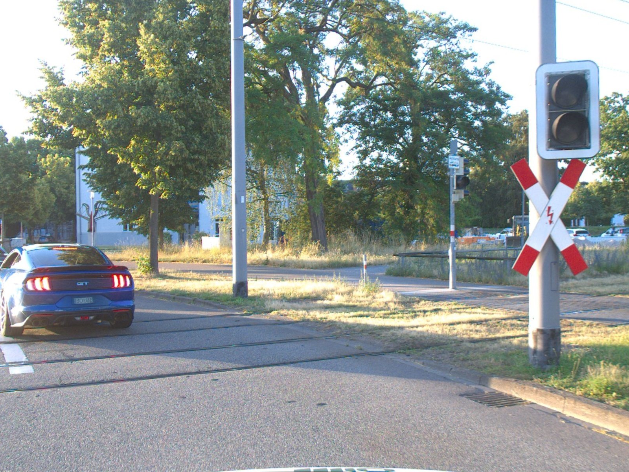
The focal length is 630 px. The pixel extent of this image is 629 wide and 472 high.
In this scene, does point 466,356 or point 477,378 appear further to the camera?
point 466,356

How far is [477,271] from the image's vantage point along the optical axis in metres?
19.4

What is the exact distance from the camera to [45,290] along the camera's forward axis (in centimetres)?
897

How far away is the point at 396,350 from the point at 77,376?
400 centimetres

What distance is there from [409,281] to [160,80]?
9.03m

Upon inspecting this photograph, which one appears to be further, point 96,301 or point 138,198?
point 138,198

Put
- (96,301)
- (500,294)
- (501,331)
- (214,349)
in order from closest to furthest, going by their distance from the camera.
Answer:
(214,349)
(96,301)
(501,331)
(500,294)

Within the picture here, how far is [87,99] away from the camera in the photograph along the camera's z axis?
698 inches

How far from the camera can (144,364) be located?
7462mm

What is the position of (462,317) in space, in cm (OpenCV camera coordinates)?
(264, 138, 1131)

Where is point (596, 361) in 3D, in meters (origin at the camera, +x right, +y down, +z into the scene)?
(3.04, 1.28, 6.85)

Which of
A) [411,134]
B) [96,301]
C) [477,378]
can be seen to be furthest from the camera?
[411,134]

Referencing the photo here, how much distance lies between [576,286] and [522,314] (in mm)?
5298

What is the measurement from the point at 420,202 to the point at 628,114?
4568cm

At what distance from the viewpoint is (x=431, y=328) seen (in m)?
10.00

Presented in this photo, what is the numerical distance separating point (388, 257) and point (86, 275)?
19.0 m

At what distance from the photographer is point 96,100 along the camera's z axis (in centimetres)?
1749

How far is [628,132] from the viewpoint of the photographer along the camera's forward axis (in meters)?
66.3

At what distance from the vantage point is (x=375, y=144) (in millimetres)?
32782

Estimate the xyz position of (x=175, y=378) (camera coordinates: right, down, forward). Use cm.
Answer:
(-149, 145, 677)

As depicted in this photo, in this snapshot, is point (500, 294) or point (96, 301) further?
point (500, 294)

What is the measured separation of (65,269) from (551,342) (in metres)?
6.84

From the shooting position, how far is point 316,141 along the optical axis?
2546cm
